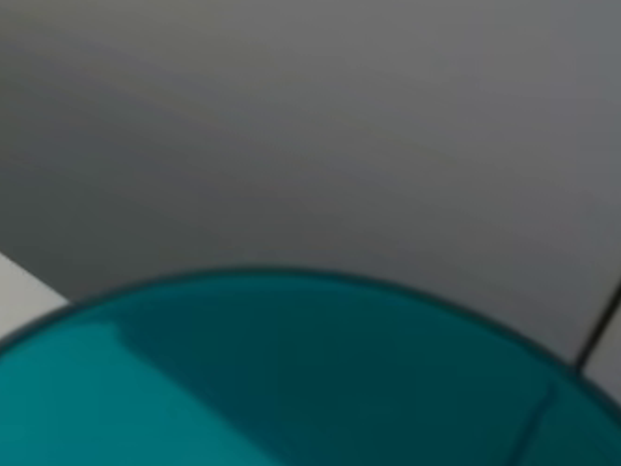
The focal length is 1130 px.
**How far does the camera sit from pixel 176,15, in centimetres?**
53.7 cm.

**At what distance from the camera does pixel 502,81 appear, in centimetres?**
47.3 cm.

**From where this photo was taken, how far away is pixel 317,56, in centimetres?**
51.0 cm.

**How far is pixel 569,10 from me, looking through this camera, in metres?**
0.449 m.

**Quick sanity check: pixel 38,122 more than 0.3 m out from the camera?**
Yes.

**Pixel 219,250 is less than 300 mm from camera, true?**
No.

